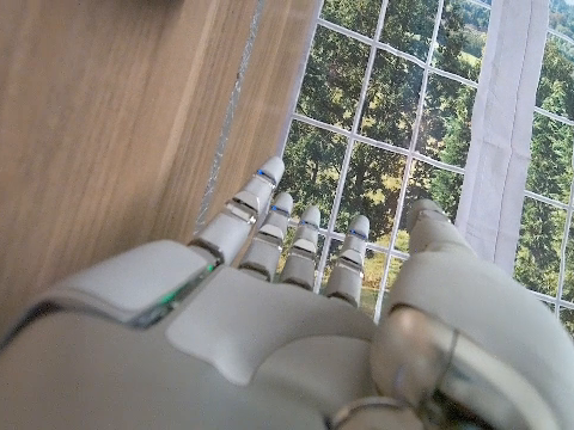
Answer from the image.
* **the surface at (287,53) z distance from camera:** 44.8 centimeters
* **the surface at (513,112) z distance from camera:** 56.7 centimeters
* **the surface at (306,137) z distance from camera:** 55.7 centimeters
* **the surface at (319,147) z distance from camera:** 55.5 centimeters
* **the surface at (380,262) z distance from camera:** 52.6 centimeters
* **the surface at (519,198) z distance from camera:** 54.1 centimeters
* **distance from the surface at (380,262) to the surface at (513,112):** 45.4 centimeters
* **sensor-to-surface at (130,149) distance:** 16.0 centimeters
